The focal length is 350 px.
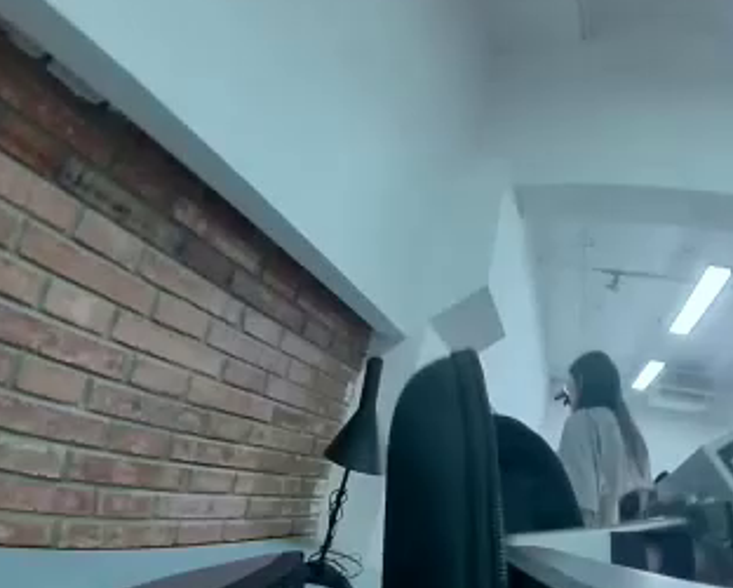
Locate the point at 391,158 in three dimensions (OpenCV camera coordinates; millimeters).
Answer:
(61, -366, 963)

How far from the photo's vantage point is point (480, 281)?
1077 mm

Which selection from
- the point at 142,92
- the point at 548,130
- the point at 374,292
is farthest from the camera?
the point at 548,130

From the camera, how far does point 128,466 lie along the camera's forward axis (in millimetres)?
513

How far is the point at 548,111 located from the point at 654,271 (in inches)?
66.38

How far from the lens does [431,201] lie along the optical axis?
119.7cm

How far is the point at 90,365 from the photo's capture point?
0.486 m

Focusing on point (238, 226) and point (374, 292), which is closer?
point (238, 226)

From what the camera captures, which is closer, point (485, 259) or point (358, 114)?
point (358, 114)

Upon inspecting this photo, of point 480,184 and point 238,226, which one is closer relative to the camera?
point 238,226

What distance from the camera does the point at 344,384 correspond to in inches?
40.86

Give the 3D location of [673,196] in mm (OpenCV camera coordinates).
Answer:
(1008, -387, 965)

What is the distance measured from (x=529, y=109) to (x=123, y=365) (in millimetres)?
1649

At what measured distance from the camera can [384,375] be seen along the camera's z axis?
107.1cm

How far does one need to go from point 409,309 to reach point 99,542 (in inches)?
38.30

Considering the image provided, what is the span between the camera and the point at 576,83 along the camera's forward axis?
1338 mm

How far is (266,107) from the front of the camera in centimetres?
61.5

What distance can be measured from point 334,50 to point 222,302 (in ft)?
1.927

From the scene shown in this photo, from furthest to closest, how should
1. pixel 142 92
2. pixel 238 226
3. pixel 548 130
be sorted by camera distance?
pixel 548 130, pixel 238 226, pixel 142 92

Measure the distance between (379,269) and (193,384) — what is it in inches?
20.90

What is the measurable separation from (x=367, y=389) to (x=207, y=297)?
0.372 m

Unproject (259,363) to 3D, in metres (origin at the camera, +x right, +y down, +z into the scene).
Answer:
(-0.241, 0.149, 0.778)

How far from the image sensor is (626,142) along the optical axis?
110.2cm
